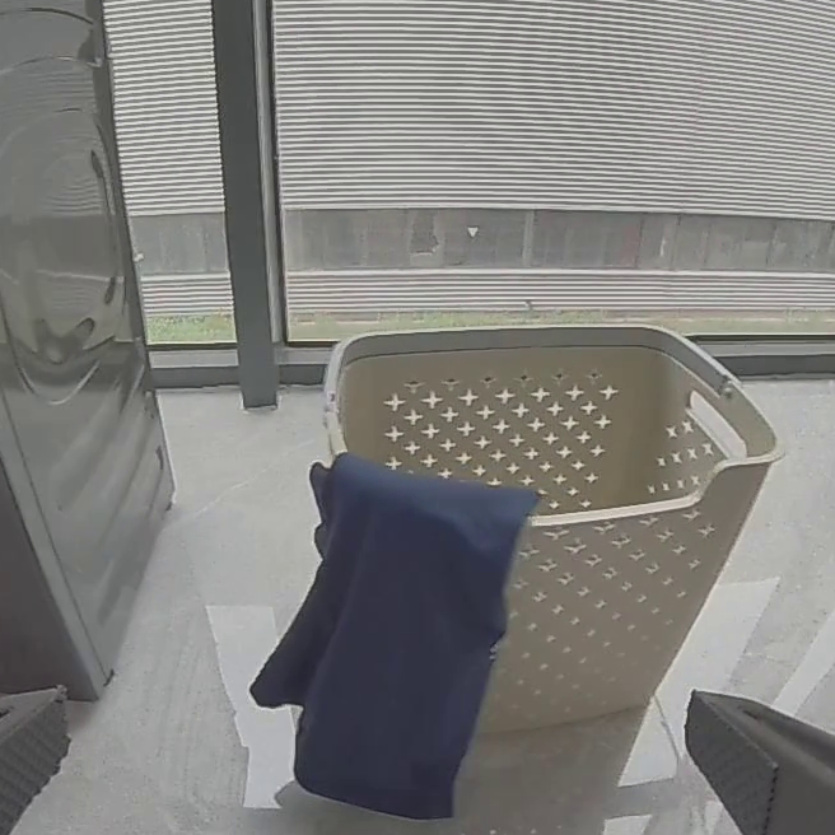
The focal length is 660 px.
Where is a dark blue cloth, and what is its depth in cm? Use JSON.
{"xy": [387, 649], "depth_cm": 46.8}
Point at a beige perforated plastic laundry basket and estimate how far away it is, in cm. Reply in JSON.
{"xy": [633, 432], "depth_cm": 72.1}
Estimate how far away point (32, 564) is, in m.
0.54
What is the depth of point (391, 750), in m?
0.51
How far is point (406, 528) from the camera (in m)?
0.44
